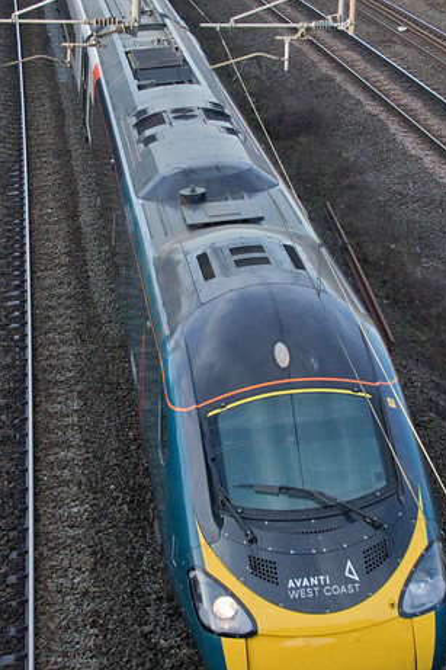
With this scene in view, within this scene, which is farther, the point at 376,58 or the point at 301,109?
the point at 376,58

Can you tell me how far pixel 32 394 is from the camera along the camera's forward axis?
511 inches

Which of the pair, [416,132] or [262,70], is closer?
[416,132]

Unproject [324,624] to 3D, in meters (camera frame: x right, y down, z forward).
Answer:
(0.69, 1.98, 7.59)

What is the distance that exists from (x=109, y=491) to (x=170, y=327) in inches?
94.5

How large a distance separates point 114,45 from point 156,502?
9.95 metres

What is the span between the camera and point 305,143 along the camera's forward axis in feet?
74.2

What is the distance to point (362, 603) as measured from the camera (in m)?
7.70

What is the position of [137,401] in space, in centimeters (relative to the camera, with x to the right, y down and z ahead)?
(-98, 77, 1269)

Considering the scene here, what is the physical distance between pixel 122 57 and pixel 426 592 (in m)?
11.4

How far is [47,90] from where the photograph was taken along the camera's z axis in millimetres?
25254

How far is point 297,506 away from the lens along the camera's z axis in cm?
817

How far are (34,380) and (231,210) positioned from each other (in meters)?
3.66

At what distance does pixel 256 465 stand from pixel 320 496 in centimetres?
53

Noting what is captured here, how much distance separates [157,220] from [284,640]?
524 cm

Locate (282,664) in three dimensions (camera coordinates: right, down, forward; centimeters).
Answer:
(40, 224, 755)

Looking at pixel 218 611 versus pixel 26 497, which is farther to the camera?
pixel 26 497

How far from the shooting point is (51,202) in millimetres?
18845

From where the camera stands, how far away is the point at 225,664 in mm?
7597

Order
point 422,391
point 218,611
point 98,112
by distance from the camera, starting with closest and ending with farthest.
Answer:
point 218,611, point 422,391, point 98,112

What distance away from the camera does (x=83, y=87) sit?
2020 cm

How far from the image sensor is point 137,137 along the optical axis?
13.8 metres

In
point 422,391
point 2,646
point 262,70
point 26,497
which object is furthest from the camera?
point 262,70
